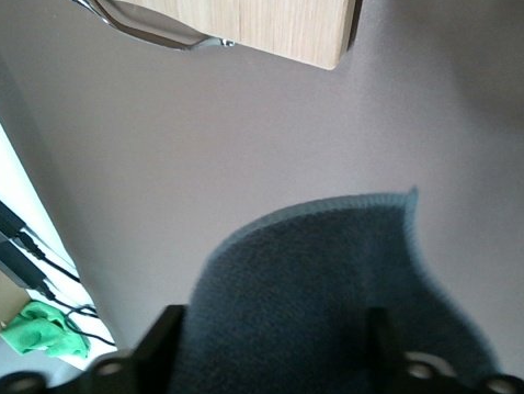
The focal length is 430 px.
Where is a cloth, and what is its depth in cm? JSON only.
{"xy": [269, 360], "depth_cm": 12.6}
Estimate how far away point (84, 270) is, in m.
0.59
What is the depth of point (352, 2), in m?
0.19
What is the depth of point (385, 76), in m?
0.22
